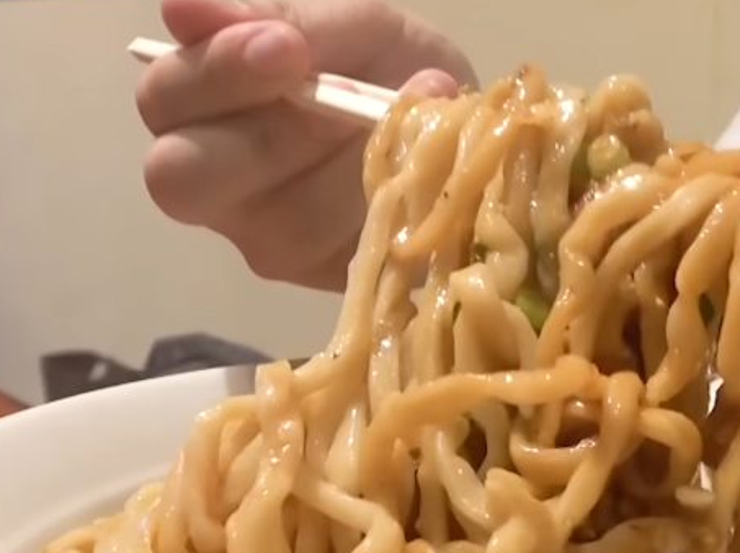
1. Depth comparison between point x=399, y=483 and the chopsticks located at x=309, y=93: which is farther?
The farther one is the chopsticks located at x=309, y=93.
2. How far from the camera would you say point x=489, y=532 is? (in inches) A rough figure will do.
It's roughly 15 in from the lens.
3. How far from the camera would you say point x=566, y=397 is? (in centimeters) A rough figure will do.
Somewhere near 37 cm.
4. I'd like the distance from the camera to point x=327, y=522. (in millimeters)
About 384 mm.
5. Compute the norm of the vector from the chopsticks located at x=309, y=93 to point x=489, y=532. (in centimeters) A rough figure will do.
Close to 15 cm.
